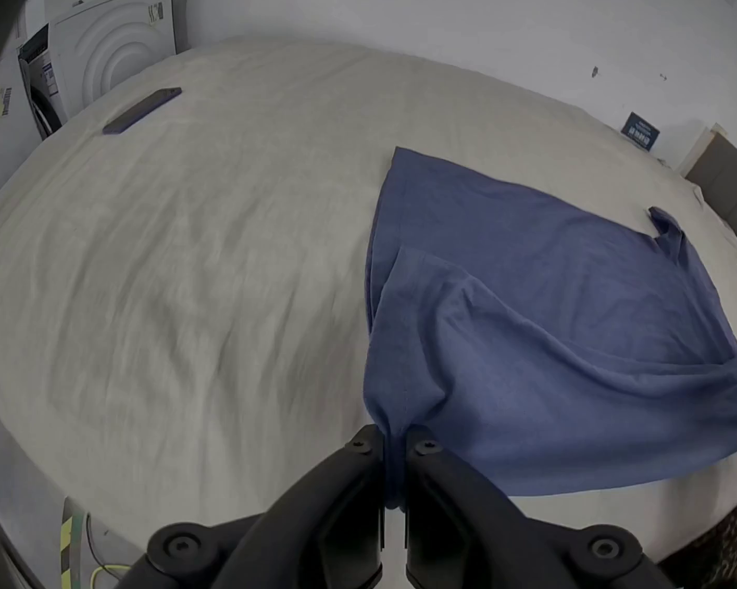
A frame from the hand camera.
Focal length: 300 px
At what distance from the camera does point (474, 333) appear? Measure in cm.
roughly 19.4 cm

From the camera, how far is point (542, 370)? Measure in cm.
roughly 18.8 cm

Check whether point (279, 196) lies at a greater depth than point (180, 421).
yes

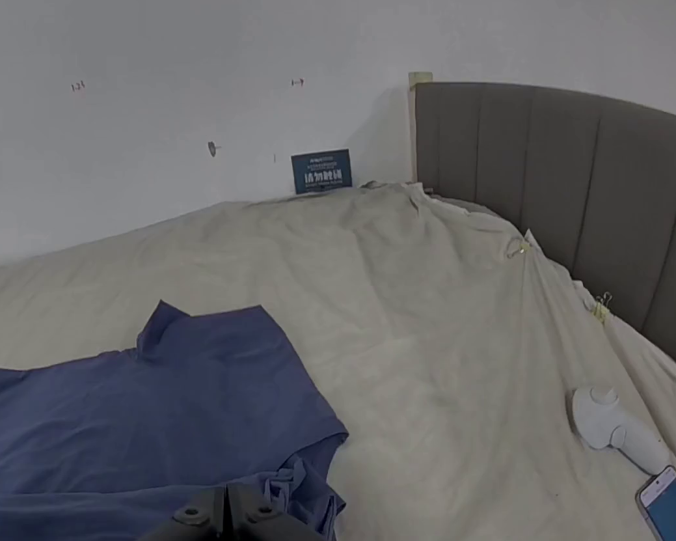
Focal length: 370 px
At what distance from the camera does point (179, 156) appear? Measure in cm.
roughly 98.4 cm

From the camera, how far is point (158, 450)? Measure in cm.
roughly 29.9 cm

Check whether point (479, 448) lies at a greater depth than point (183, 211).
no

